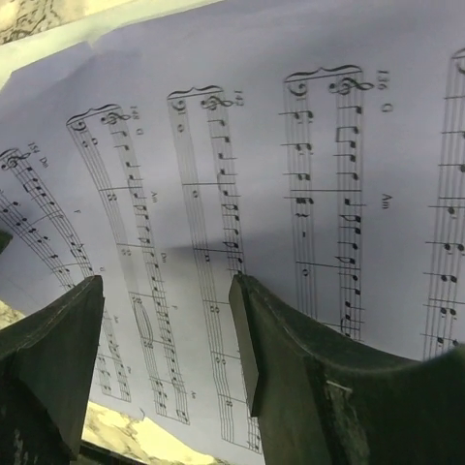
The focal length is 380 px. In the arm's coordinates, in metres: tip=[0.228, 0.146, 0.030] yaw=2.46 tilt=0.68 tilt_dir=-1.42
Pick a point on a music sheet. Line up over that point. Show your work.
Music sheet: at (273, 140)
Where the gripper would land: (188, 269)
Gap right in the picture ≈ 0.033 m
Gap up in the picture ≈ 0.056 m
Picture right, in the arm's axes = (cos(yaw), sin(yaw)) = (cos(2.46), sin(2.46)) = (-0.777, 0.630)
Picture up, in the arm's axes = (-sin(yaw), cos(yaw)) = (-0.630, -0.777)
Move = gap right × picture right + gap up × picture up = 0.033 × (-0.777, 0.630) + 0.056 × (-0.630, -0.777) = (-0.061, -0.023) m
Target = tip + move = (0.228, 0.146) + (-0.061, -0.023) = (0.167, 0.123) m
Length of the move = √((-0.061)² + (-0.023)²) = 0.065 m
Lined up before the move (within 0.02 m)? 0.065 ≥ 0.02, so no
